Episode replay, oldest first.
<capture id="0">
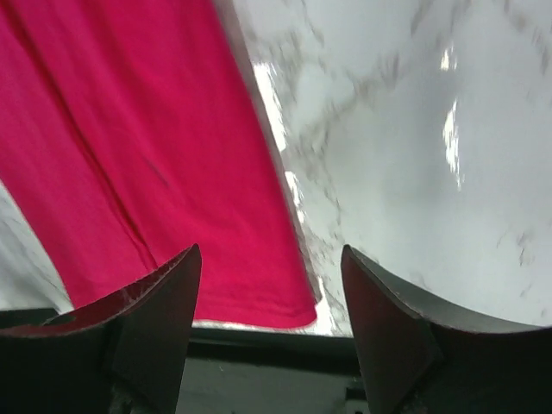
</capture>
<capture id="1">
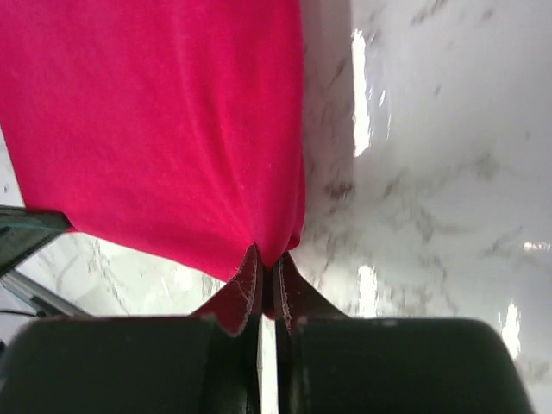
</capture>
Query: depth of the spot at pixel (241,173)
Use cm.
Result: about 14.1 cm
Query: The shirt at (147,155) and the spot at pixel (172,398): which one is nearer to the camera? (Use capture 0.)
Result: the spot at pixel (172,398)
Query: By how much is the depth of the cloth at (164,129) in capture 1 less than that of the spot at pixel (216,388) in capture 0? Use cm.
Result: 13.5 cm
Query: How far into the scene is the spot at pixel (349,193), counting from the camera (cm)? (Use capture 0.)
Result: about 17.9 cm
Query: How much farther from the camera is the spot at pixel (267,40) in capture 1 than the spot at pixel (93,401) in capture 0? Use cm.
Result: 5.0 cm
